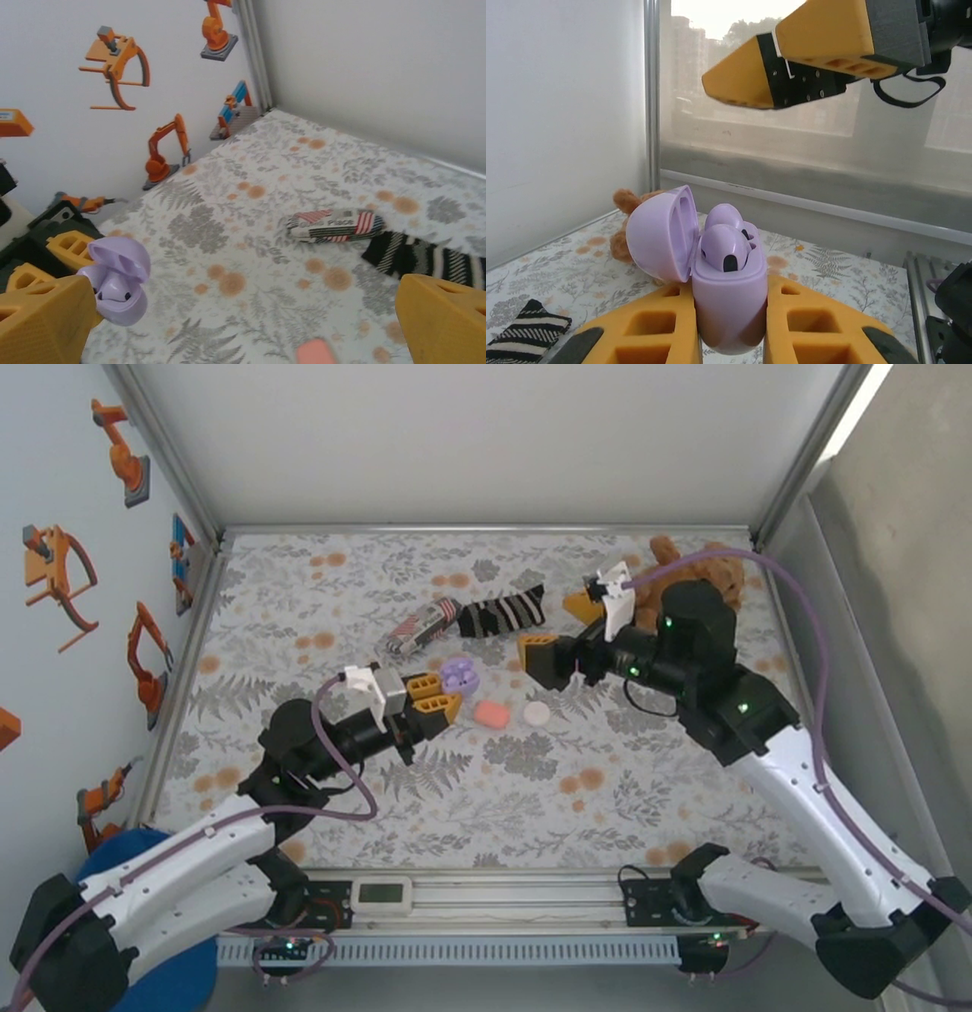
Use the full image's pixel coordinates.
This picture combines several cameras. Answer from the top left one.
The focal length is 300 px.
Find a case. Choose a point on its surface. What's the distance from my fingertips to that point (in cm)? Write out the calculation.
Where the fingertips would meet: pixel (245, 290), depth ≈ 9.4 cm
Case: pixel (119, 292), depth ≈ 16.7 cm
Ahead = object depth - fingertip depth = 16.7 - 9.4 = 7.3 cm
Right of the fingertips ≈ -7.1 cm
Down from the fingertips ≈ 2.8 cm
Total distance = √(ahead² + right² + down²) = √(7.3² + (-7.1)² + 2.8²) = 10.6 cm
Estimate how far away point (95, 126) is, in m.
0.694
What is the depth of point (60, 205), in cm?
24.8
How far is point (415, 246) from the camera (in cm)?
46.6
